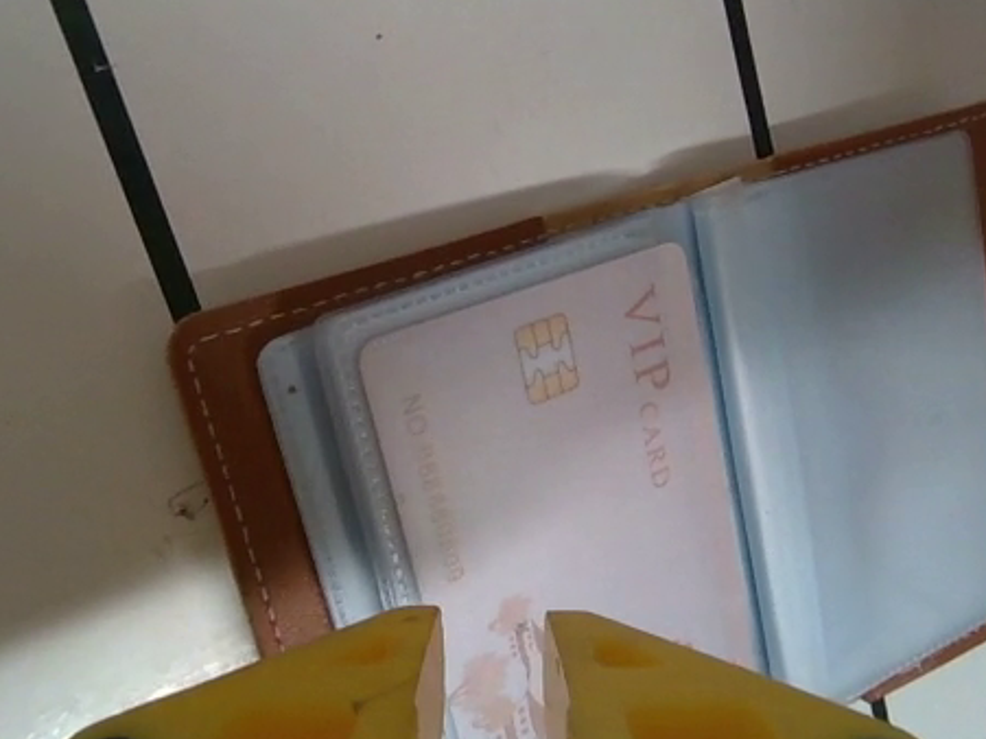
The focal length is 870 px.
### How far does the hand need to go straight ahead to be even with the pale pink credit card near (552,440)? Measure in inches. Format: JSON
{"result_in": 1.4}

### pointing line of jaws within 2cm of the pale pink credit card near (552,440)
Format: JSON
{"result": true}

